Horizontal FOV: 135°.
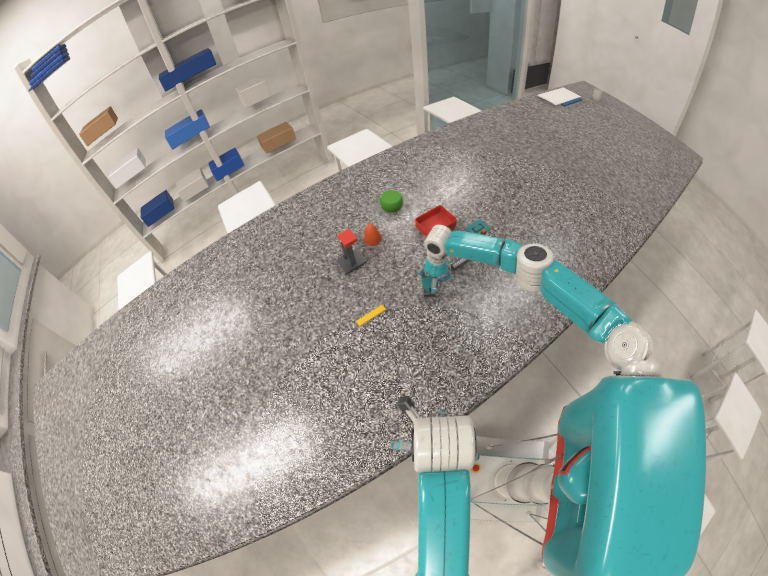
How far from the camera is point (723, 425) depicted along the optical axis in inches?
32.92

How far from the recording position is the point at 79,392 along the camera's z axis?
104.9cm

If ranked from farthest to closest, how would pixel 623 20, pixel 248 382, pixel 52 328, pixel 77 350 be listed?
pixel 623 20 → pixel 52 328 → pixel 77 350 → pixel 248 382

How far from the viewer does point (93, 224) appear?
2795 millimetres

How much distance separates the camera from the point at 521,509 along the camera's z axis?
1.269m

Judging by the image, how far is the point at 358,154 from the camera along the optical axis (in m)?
1.994

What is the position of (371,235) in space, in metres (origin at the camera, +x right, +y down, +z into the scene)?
(-0.048, -0.203, 1.247)

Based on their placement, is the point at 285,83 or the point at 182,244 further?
the point at 285,83

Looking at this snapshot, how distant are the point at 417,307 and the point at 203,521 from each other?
107.1 cm

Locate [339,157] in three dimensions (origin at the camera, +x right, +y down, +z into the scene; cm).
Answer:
(-29.2, -85.6, 200.8)

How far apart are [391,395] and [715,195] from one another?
14.598 ft

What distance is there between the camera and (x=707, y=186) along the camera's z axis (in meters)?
2.402

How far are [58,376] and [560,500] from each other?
7.411 feet

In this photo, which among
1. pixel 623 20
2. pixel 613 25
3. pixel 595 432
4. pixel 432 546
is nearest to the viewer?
pixel 432 546

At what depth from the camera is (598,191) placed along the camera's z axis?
52.63 inches

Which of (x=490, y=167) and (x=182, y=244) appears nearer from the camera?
(x=490, y=167)

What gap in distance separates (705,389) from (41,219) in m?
6.563

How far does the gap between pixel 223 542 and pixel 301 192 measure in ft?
4.960

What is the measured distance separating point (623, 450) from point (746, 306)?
10.694ft

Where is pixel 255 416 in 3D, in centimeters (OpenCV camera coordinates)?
(-42.7, 42.7, 96.8)

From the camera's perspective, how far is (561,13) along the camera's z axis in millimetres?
2506

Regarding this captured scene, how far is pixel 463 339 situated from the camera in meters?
1.039
